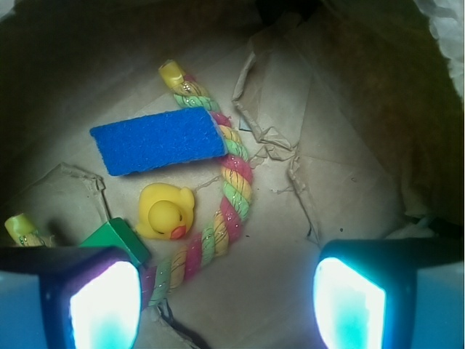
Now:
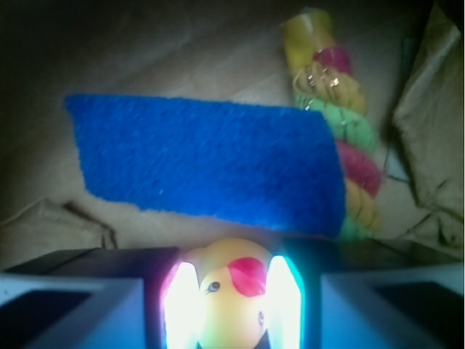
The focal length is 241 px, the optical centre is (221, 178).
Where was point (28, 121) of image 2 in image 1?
[46, 121]
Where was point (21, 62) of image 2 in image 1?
[42, 88]
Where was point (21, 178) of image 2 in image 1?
[42, 155]
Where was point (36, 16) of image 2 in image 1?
[51, 65]
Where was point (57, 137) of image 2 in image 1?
[63, 129]
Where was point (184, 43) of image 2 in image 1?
[130, 72]
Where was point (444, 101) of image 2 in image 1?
[265, 88]
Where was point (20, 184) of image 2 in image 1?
[41, 159]
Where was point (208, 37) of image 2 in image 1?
[142, 68]
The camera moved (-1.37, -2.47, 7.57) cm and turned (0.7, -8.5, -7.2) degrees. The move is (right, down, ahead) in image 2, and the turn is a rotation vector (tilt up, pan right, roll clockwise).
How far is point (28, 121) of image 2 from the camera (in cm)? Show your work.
Same point in image 1: (46, 121)
Lens distortion: too large to triangulate
Estimated depth ≈ 7.6 cm
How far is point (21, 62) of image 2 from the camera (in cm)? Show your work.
Same point in image 1: (42, 88)
Lens distortion: too large to triangulate
Estimated depth ≈ 6.5 cm
